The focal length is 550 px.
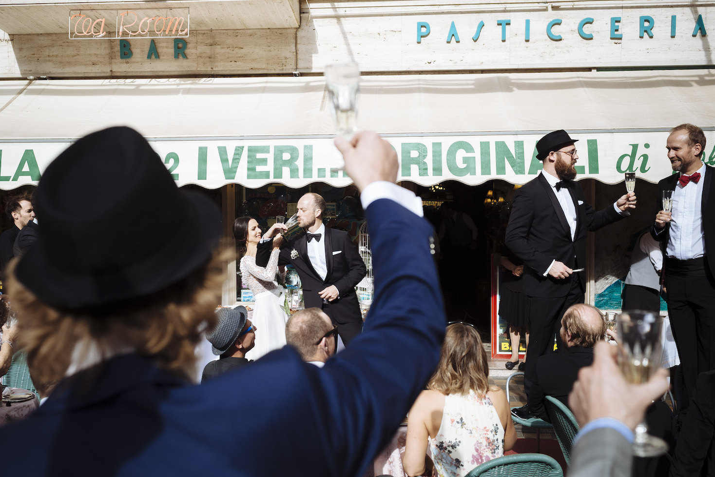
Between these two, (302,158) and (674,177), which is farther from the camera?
(302,158)

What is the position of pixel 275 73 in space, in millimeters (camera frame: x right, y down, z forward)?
(-1106, -2227, 7468)

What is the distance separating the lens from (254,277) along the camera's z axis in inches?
218

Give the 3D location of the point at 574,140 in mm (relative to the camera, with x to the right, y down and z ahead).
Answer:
(2038, -917, 5193)

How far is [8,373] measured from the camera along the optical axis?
4.68 m

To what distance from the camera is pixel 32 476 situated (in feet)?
2.17

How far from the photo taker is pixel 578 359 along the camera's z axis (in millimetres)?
3159

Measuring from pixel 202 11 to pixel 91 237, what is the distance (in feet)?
23.1

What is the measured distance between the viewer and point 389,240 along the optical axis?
918 mm

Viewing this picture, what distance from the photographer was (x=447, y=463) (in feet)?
9.26

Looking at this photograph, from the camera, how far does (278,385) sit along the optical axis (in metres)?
0.72

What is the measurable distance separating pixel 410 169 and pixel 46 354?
15.5 ft

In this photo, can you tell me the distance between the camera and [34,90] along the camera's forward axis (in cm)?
735

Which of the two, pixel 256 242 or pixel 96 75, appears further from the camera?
pixel 96 75

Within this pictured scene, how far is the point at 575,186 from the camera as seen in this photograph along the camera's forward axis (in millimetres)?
4867

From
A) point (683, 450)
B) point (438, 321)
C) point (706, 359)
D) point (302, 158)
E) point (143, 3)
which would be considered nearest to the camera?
point (438, 321)

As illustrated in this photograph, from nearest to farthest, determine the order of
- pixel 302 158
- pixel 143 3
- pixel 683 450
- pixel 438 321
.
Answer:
pixel 438 321, pixel 683 450, pixel 302 158, pixel 143 3

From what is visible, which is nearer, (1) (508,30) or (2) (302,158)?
(2) (302,158)

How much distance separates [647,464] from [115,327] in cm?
281

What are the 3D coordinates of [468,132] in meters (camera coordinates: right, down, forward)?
(1.07, -1.01, 5.31)

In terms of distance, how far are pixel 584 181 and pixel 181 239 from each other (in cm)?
736

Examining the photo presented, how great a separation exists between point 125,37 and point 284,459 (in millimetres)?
7416

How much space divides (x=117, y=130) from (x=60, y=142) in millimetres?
5500
